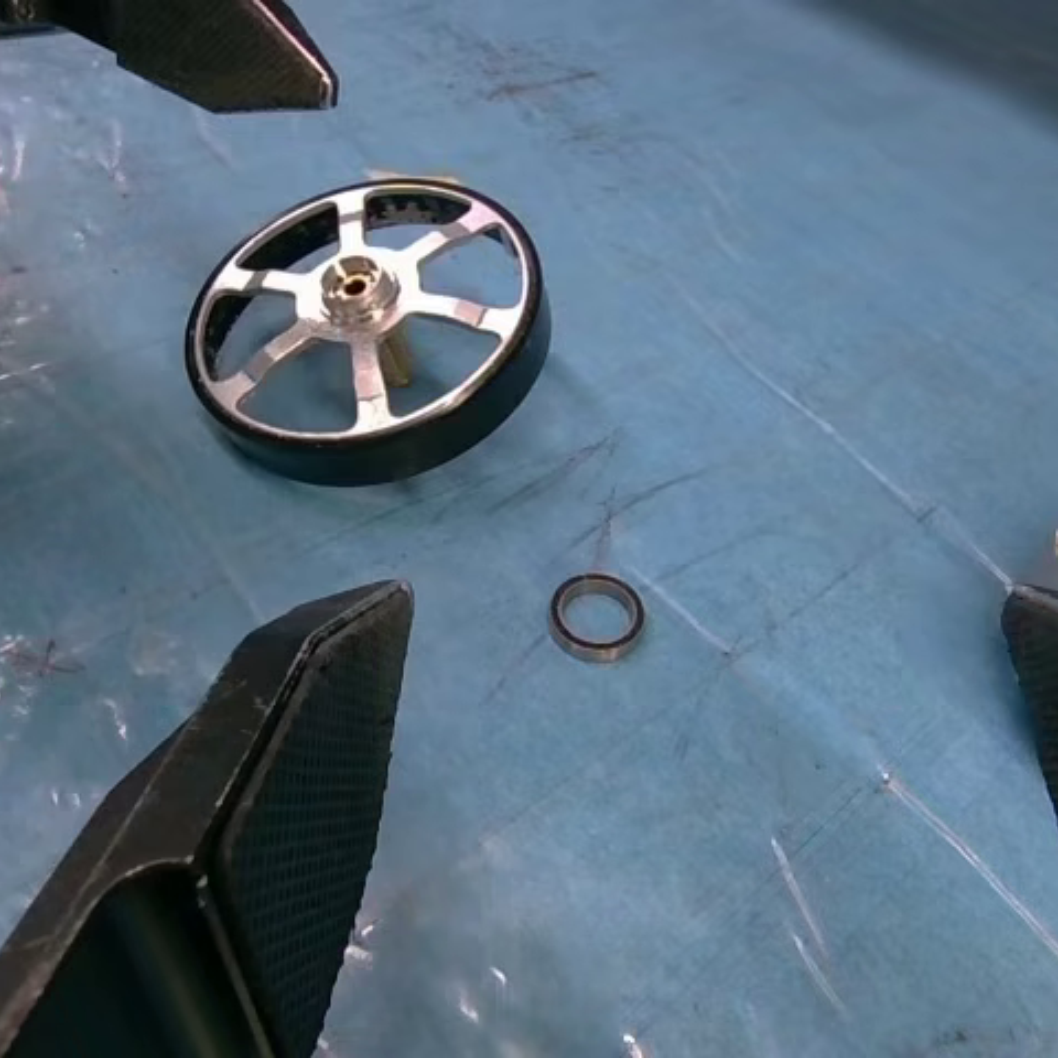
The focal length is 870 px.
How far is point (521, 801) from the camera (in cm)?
15.6
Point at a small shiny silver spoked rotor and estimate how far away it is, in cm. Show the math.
Pixel: (358, 296)
Edges: (224, 431), (525, 231)
Span in the image = √((525 - 224)² + (431 - 231)²) = 361 px
True span ≈ 8.2 cm
Distance from the camera = focal length · true span / span in the image = 870 · 8.2 / 361 = 19.8 cm
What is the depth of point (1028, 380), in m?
0.262
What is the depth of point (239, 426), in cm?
18.8
